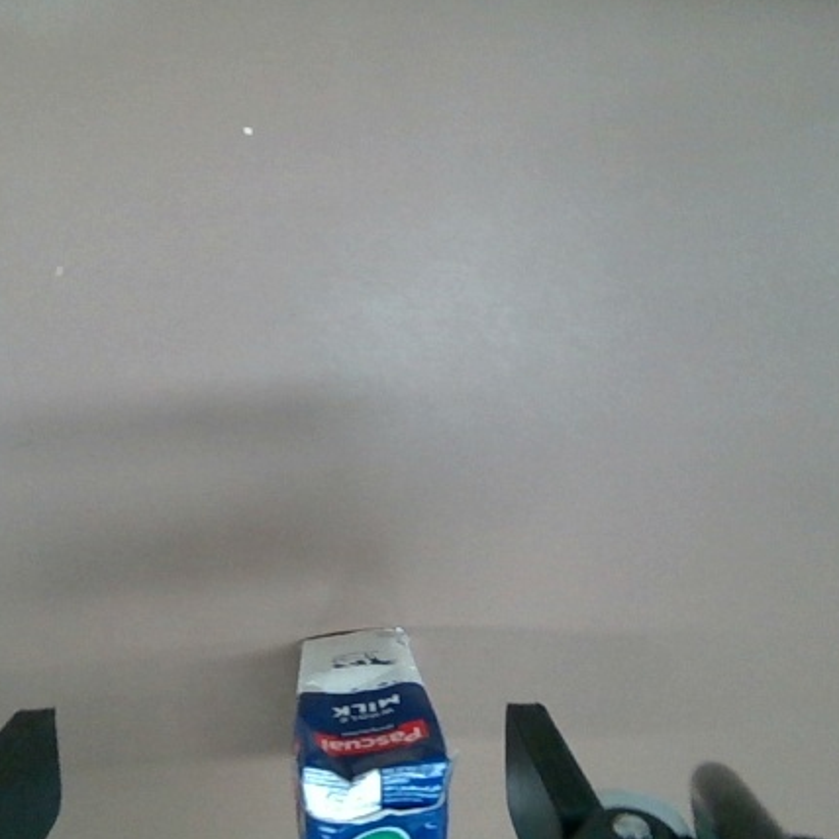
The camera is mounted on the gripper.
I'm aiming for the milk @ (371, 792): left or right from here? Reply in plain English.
Easy: right.
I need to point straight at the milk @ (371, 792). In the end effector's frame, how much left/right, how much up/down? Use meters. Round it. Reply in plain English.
Shift 0.03 metres to the right and 0.11 metres down.
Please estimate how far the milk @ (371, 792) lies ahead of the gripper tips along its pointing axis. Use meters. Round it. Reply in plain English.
0.16 metres from the fingertips.
